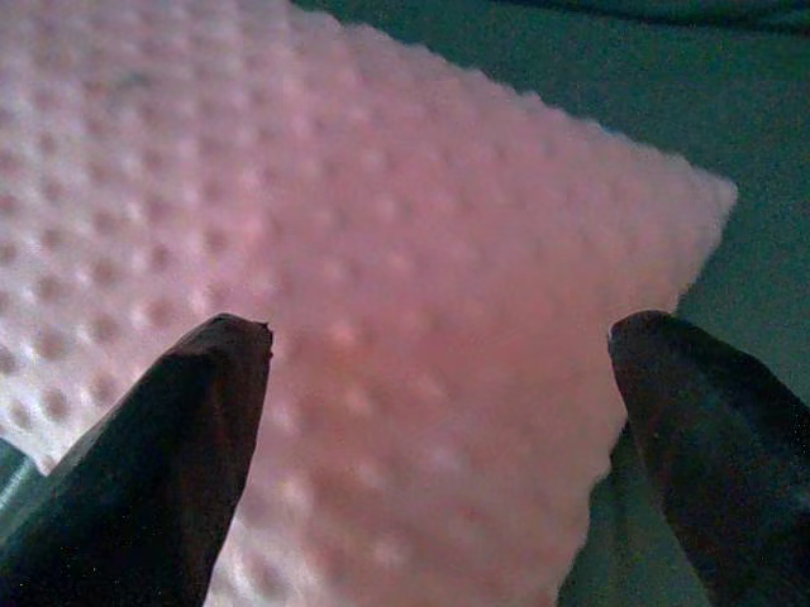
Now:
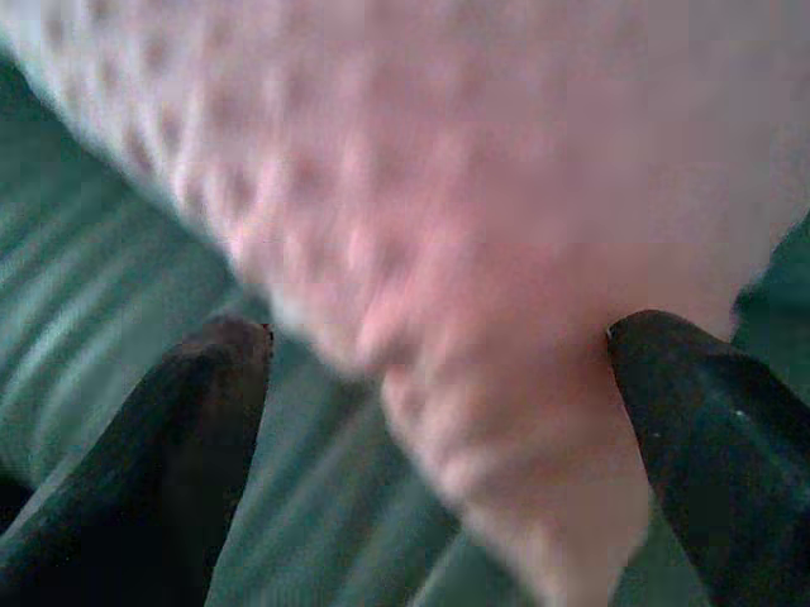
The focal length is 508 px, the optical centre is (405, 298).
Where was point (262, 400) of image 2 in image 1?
on the gripper
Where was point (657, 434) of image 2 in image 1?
on the gripper
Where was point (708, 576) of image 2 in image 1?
on the gripper
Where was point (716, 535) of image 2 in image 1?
on the gripper
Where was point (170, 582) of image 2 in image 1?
on the gripper
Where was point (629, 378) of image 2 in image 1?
on the gripper
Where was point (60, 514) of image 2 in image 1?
on the gripper
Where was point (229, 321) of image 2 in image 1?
on the gripper
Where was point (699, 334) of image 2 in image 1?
on the gripper
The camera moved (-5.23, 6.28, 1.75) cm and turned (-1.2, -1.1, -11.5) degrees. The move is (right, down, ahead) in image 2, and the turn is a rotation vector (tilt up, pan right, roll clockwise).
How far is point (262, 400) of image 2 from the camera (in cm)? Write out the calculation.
In image 1: it moves with the camera, so can't triangulate
Depth: about 9.4 cm
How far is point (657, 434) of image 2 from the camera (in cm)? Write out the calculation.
In image 1: it moves with the camera, so can't triangulate
Depth: about 8.3 cm
